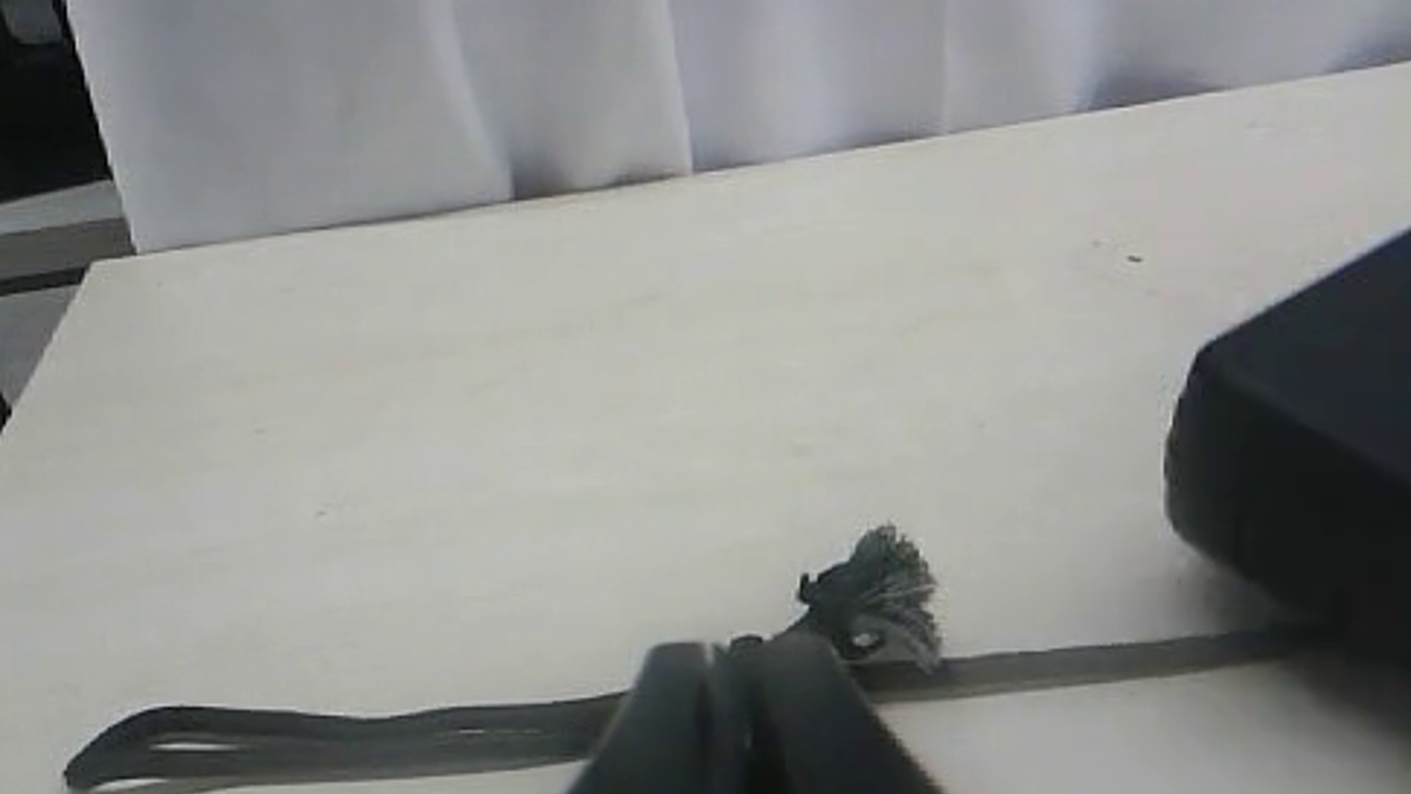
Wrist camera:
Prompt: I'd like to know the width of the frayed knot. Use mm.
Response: 37

